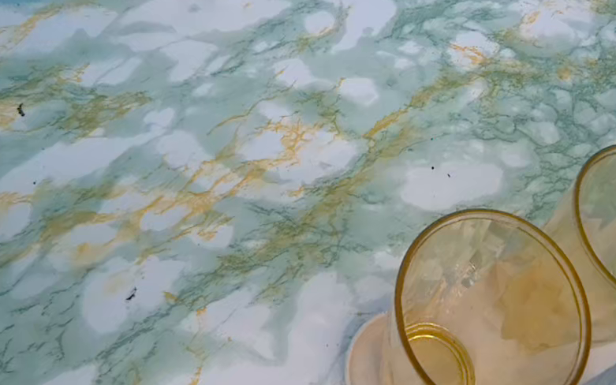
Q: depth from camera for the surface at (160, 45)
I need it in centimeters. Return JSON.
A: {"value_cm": 44.8}
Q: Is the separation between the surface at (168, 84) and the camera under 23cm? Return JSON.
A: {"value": false}
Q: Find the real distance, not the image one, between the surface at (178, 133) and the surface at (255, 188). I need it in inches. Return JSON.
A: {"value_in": 2.8}
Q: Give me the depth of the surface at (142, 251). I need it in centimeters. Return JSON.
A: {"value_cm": 37.0}
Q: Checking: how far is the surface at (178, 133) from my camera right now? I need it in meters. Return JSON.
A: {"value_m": 0.412}
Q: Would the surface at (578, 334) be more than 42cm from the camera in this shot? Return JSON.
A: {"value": false}
